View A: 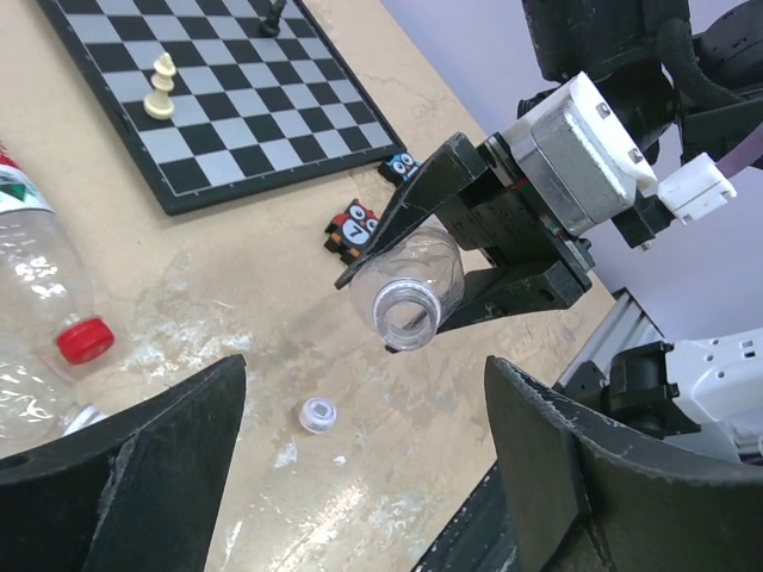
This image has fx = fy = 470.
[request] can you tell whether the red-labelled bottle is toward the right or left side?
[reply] left
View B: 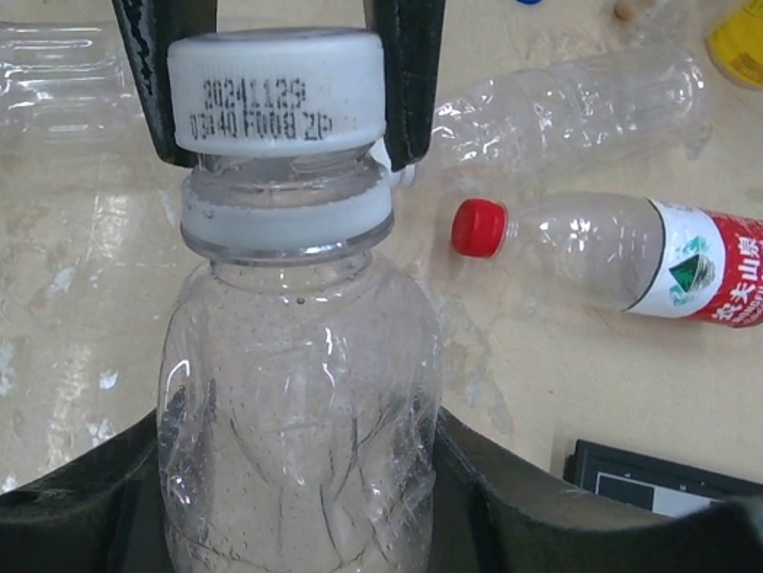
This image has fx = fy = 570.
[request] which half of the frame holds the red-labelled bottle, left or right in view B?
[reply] right
